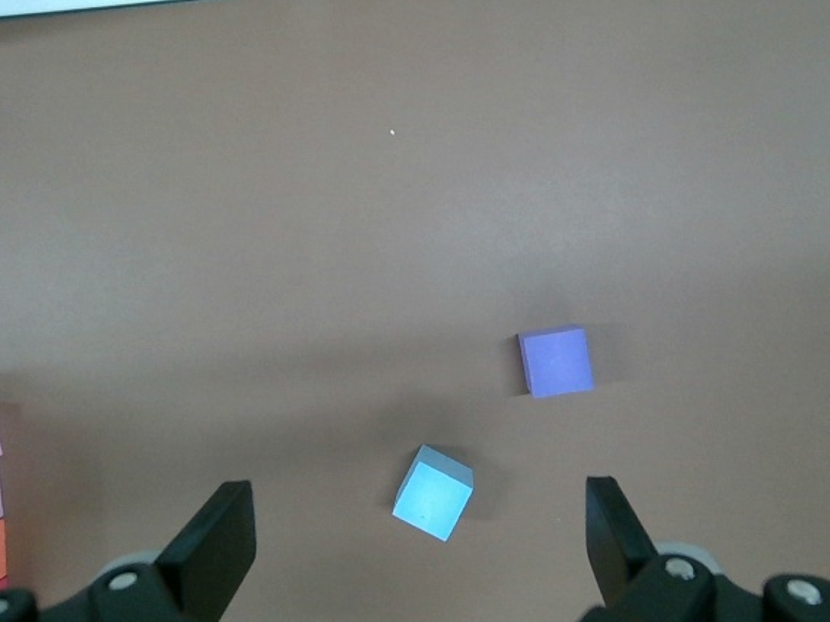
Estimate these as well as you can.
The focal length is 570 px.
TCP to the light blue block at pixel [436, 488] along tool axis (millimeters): 365
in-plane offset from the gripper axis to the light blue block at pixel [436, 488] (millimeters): left: 7, down: 184
